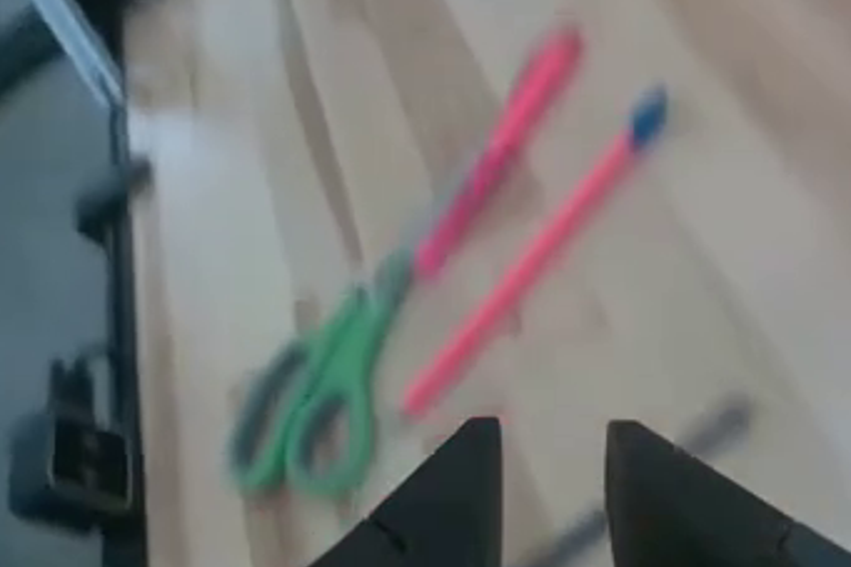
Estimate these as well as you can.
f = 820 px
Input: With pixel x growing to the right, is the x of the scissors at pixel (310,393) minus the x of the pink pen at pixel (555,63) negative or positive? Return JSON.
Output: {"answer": "negative"}
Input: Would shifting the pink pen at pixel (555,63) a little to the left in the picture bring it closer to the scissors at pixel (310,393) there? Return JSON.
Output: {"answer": "yes"}
